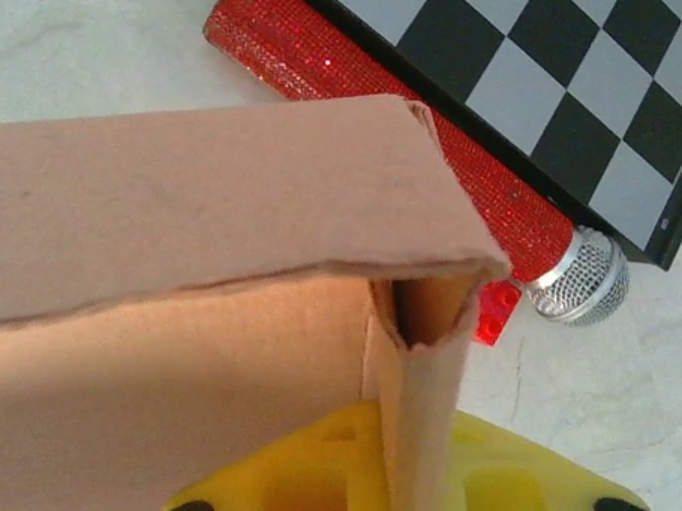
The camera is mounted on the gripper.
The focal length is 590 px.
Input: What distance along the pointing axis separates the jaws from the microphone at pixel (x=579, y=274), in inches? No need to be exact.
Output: 7 inches
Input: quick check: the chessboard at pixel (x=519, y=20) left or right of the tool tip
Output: right
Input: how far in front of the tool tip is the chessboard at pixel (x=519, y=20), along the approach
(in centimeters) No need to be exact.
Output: 22 centimeters
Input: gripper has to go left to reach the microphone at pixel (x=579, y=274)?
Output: no
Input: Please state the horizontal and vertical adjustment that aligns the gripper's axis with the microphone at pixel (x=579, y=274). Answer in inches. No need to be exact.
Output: right 3 inches, then down 3 inches
